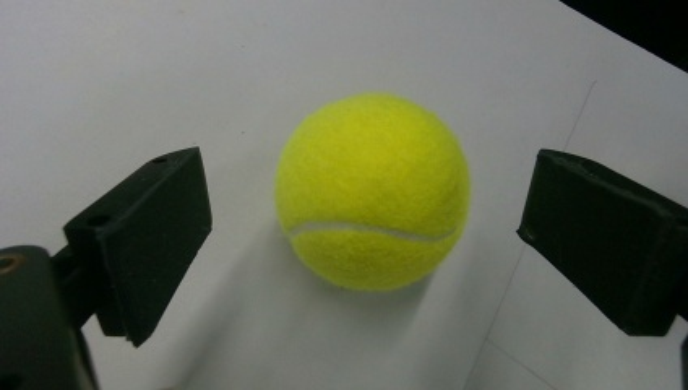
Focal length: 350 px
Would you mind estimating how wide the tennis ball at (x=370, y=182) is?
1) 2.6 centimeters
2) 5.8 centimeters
2) 5.8 centimeters
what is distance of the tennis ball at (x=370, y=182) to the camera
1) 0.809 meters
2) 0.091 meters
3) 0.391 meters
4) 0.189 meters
2) 0.091 meters
